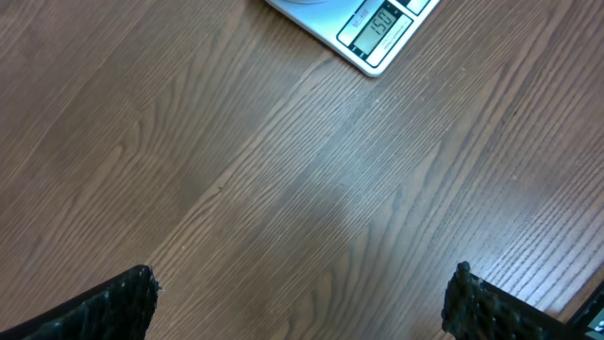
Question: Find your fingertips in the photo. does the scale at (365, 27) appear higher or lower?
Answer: higher

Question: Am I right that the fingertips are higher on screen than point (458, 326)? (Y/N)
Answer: Y

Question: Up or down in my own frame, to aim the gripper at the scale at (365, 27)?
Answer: up

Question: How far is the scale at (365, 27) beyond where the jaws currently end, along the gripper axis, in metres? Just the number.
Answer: 0.292

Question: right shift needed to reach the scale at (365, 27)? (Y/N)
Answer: Y

